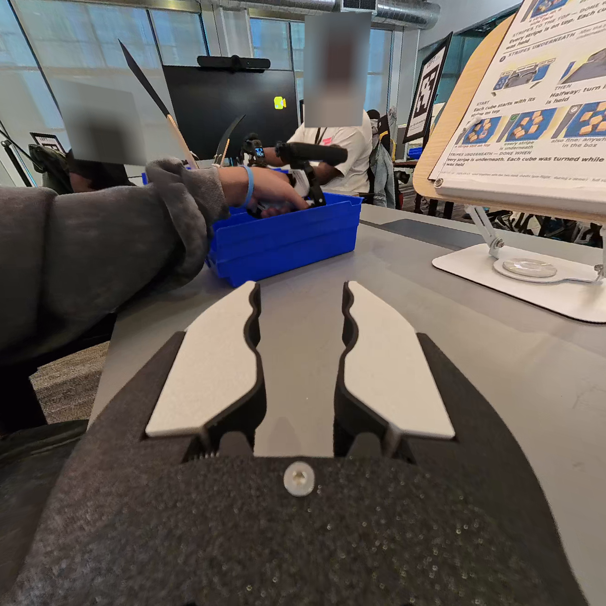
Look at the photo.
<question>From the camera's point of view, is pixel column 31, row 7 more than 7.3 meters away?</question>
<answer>No</answer>
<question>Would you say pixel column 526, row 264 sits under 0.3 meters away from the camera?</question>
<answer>No</answer>
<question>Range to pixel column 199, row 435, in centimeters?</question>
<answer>6.1 centimeters</answer>
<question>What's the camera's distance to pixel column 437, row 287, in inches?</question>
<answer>14.7 inches</answer>
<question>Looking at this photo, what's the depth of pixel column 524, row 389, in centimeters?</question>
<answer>21.5 centimeters</answer>
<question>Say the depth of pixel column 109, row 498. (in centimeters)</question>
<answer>5.0 centimeters</answer>
